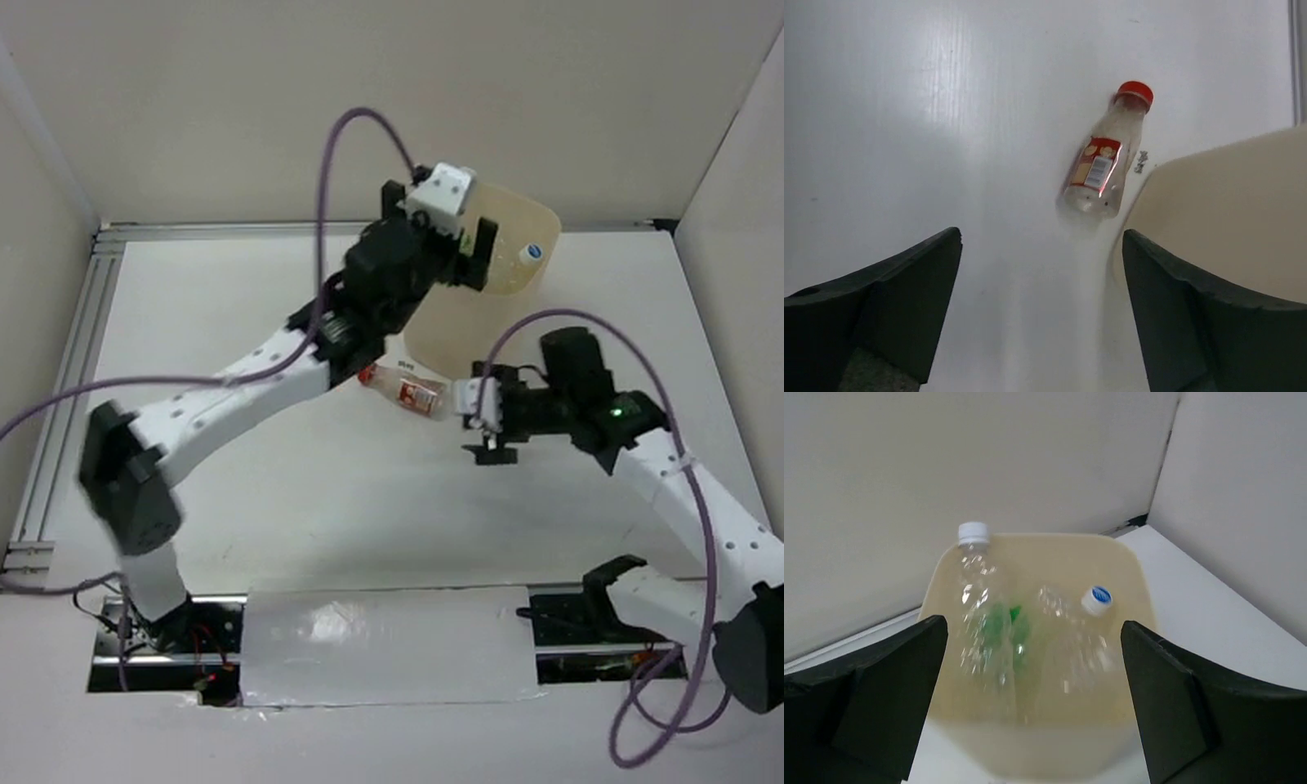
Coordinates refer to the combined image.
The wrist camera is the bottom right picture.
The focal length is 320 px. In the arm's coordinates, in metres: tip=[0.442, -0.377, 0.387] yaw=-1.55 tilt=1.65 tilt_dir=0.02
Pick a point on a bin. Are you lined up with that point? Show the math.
Bin: at (1127, 568)
Spot straight below the gripper: (1036, 741)
Error right in the picture ≈ 0.092 m
Error up in the picture ≈ 0.163 m
Picture right, in the arm's axes = (cos(yaw), sin(yaw)) = (cos(-1.55), sin(-1.55)) = (0.021, -1.000)
Picture up, in the arm's axes = (-sin(yaw), cos(yaw)) = (1.000, 0.021)
Move = error right × picture right + error up × picture up = 0.092 × (0.021, -1.000) + 0.163 × (1.000, 0.021) = (0.165, -0.089) m
New position = tip + move = (0.442, -0.377) + (0.165, -0.089) = (0.607, -0.466) m
Length of the move = √(0.165² + (-0.089)²) = 0.187 m
Lined up (within 0.02 m)? 0.187 ≥ 0.02, so no
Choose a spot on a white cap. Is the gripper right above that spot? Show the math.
White cap: at (974, 533)
Spot straight below the gripper: (1036, 741)
Error right in the picture ≈ -0.070 m
Error up in the picture ≈ 0.185 m
Picture right, in the arm's axes = (cos(yaw), sin(yaw)) = (cos(-1.55), sin(-1.55)) = (0.021, -1.000)
Picture up, in the arm's axes = (-sin(yaw), cos(yaw)) = (1.000, 0.021)
Move = error right × picture right + error up × picture up = -0.070 × (0.021, -1.000) + 0.185 × (1.000, 0.021) = (0.184, 0.074) m
New position = tip + move = (0.442, -0.377) + (0.184, 0.074) = (0.626, -0.303) m
Length of the move = √(0.184² + 0.074²) = 0.198 m
Lined up (within 0.02 m)? 0.198 ≥ 0.02, so no
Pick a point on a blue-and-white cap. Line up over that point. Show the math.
Blue-and-white cap: at (1096, 600)
Spot straight below the gripper: (1036, 741)
Error right in the picture ≈ 0.064 m
Error up in the picture ≈ 0.154 m
Picture right, in the arm's axes = (cos(yaw), sin(yaw)) = (cos(-1.55), sin(-1.55)) = (0.021, -1.000)
Picture up, in the arm's axes = (-sin(yaw), cos(yaw)) = (1.000, 0.021)
Move = error right × picture right + error up × picture up = 0.064 × (0.021, -1.000) + 0.154 × (1.000, 0.021) = (0.155, -0.061) m
New position = tip + move = (0.442, -0.377) + (0.155, -0.061) = (0.597, -0.438) m
Length of the move = √(0.155² + (-0.061)²) = 0.167 m
Lined up to begin with (within 0.02 m)? 0.167 ≥ 0.02, so no
